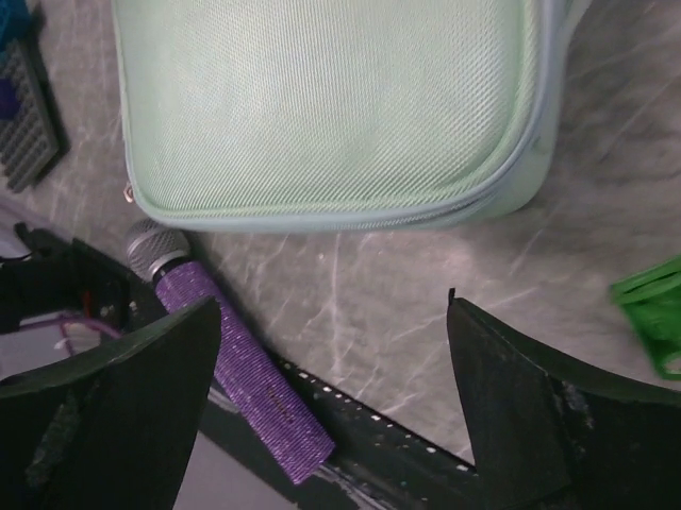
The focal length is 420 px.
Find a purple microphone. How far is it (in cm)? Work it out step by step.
Pixel: (247, 374)
Edge pixels: (136, 223), (319, 465)
Span in the image = √((319 − 136)² + (465 − 223)²) = 303 px
True span ≈ 23.3 cm
Depth = focal length × true span ÷ span in the image = 420 × 23.3 ÷ 303 = 32.3 cm
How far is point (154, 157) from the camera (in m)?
0.216
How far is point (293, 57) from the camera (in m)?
0.162
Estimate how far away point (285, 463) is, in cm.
28.8
